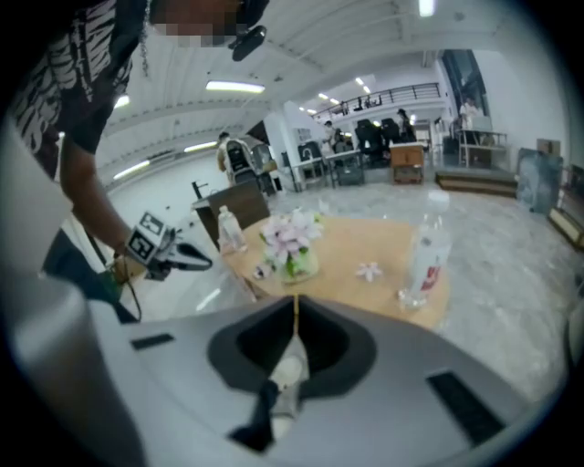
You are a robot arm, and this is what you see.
Operator: Which is farther from the spot the photo was taken from, pixel column 272, row 243 or pixel column 258, row 219? Tell me briefly.
Robot: Pixel column 258, row 219 is more distant.
Operator: I'd like to know which is nearer the camera: pixel column 256, row 259 or pixel column 401, row 260. Tell me briefly.
Robot: That would be pixel column 401, row 260.
Operator: At what distance from the camera does pixel column 295, row 166 appear? (in m) No need to be exact. Tell me briefly.
Robot: 3.6 m, roughly.
